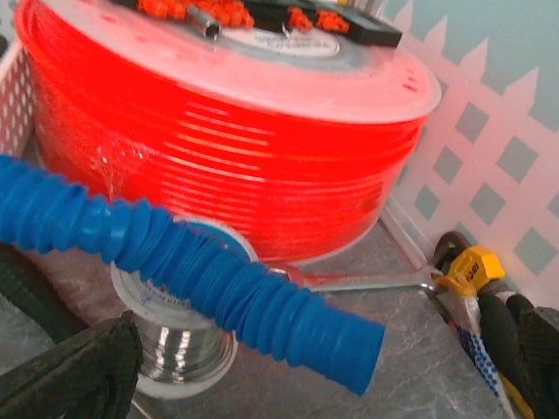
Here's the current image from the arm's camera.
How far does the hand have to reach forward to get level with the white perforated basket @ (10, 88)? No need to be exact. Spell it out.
Fifteen centimetres
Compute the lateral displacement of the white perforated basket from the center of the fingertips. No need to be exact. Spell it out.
Seventeen centimetres left
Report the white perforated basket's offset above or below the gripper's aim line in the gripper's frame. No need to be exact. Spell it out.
Three centimetres up
